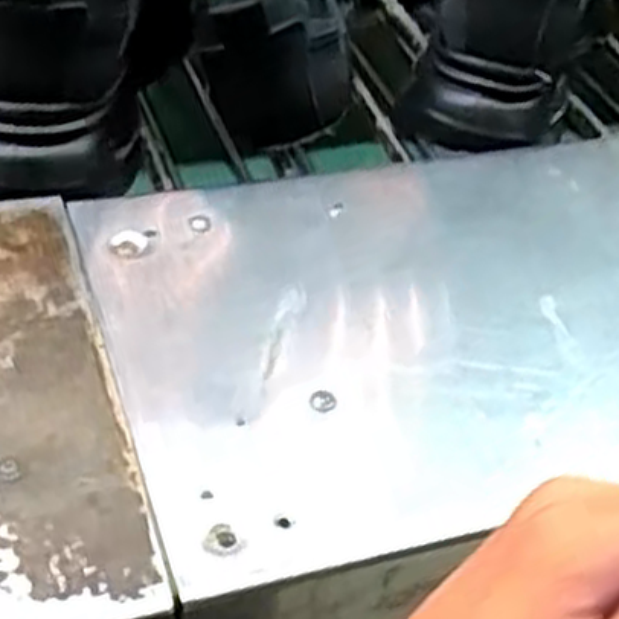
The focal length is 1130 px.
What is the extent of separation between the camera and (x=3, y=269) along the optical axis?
49.8 cm

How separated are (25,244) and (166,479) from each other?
14.3 centimetres

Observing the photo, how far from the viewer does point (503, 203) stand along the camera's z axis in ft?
1.875

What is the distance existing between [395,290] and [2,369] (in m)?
0.172

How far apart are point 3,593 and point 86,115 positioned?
261 millimetres

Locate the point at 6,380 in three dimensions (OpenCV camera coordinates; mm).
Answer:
(-117, 27, 453)

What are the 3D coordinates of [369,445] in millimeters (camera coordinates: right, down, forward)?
(24, 53, 445)

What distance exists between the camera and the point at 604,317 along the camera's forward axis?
50.7cm

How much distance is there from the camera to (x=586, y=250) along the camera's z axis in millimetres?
542

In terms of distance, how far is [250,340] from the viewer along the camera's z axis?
0.481 meters

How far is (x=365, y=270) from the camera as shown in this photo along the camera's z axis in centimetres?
52.2

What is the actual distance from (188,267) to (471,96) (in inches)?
8.42

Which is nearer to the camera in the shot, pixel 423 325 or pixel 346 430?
pixel 346 430

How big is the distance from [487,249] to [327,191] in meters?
0.085

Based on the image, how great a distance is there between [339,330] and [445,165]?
0.146 meters

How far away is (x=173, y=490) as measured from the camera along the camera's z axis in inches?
16.55

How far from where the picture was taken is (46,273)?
497 millimetres

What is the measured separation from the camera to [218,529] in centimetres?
40.6

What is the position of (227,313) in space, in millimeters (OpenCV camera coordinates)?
(-35, 1, 494)
